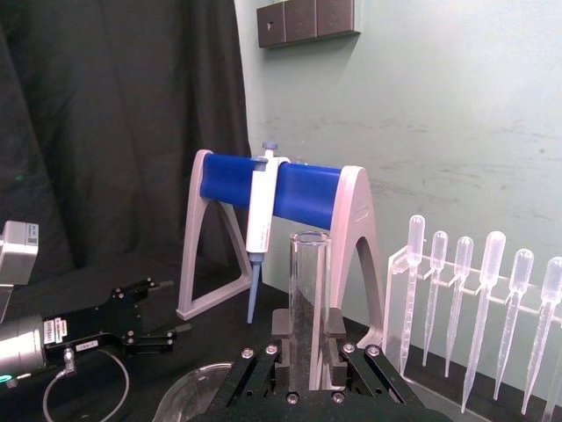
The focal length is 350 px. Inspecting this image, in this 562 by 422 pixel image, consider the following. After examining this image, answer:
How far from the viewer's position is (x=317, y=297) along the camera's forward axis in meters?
0.140

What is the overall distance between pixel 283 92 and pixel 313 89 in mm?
94

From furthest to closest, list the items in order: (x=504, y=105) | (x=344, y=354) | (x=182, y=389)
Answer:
1. (x=504, y=105)
2. (x=182, y=389)
3. (x=344, y=354)

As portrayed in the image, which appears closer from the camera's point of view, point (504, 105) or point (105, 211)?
point (504, 105)

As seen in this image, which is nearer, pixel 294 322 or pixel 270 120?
pixel 294 322

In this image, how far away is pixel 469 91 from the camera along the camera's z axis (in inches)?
24.66

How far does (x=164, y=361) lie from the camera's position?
491 millimetres

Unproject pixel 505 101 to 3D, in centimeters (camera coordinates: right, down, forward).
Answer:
(39.1, -19.1, 59.5)

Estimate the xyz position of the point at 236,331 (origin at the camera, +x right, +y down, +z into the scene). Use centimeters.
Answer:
(-7.0, 19.2, 55.0)

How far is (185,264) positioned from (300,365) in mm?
460

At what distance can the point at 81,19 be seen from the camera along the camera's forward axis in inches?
26.51

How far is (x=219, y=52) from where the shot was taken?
849 mm

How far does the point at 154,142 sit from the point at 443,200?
2.177ft

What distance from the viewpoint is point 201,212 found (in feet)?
1.855

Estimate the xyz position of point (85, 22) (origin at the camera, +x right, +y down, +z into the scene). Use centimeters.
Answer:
(-38.6, -37.5, 67.9)

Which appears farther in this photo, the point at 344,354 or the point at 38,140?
the point at 38,140

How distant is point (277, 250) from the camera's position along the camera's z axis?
110.1 cm

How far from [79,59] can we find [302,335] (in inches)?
30.36

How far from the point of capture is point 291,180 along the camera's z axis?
0.427 meters

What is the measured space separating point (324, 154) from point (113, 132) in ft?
1.612

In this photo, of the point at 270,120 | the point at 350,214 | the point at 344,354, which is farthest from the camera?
the point at 270,120

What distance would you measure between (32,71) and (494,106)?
33.25 inches

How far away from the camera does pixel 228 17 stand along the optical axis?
83.6 cm
